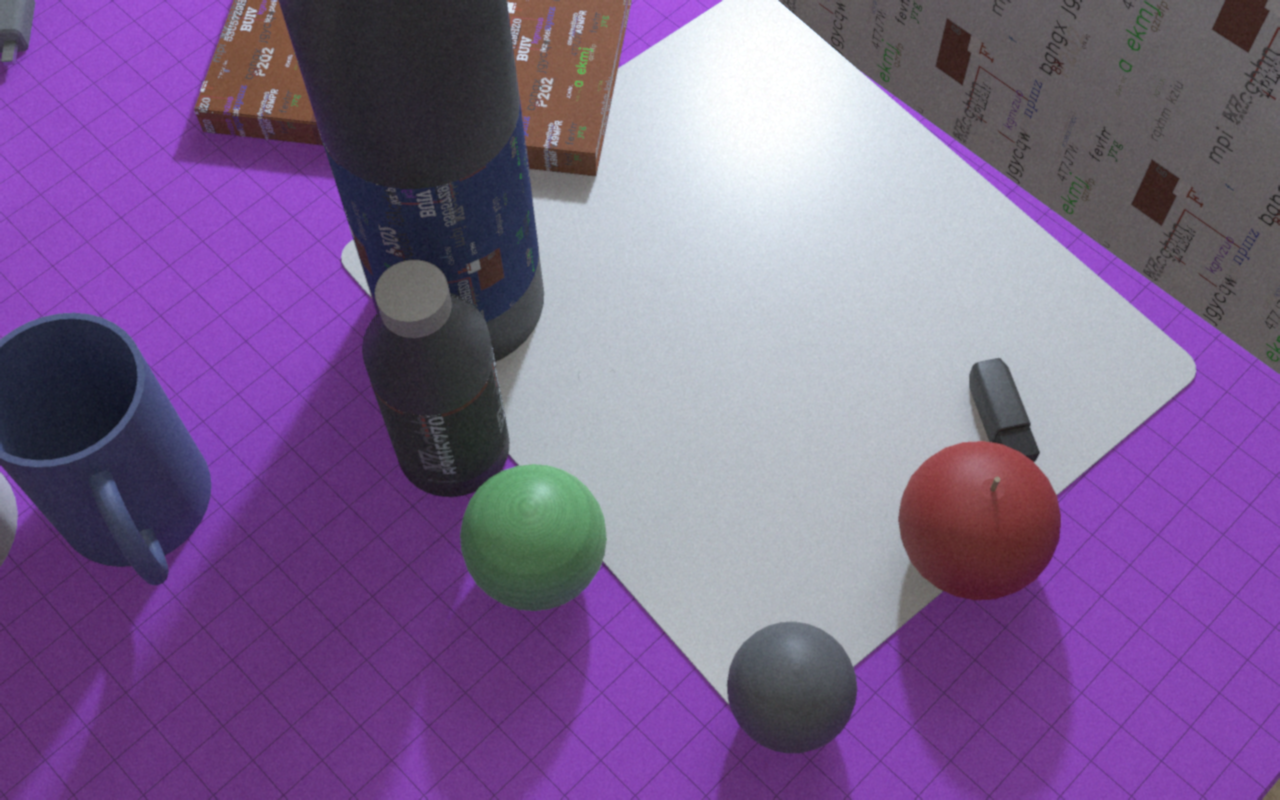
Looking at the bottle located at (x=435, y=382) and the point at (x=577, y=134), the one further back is the point at (x=577, y=134).
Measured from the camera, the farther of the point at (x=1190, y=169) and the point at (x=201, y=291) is the point at (x=1190, y=169).
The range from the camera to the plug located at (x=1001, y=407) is seven hundred thirty-nine millimetres.
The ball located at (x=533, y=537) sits six hundred sixty-one millimetres from the camera.
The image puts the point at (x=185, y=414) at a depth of seven hundred sixty-six millimetres.
